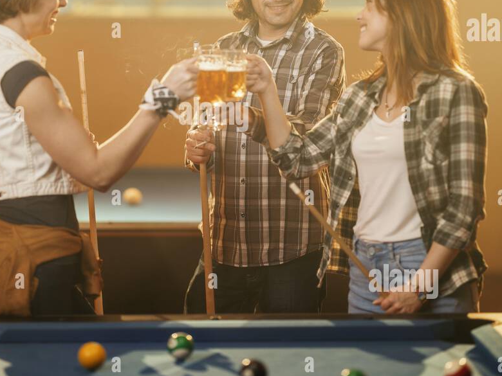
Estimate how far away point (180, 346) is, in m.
1.926
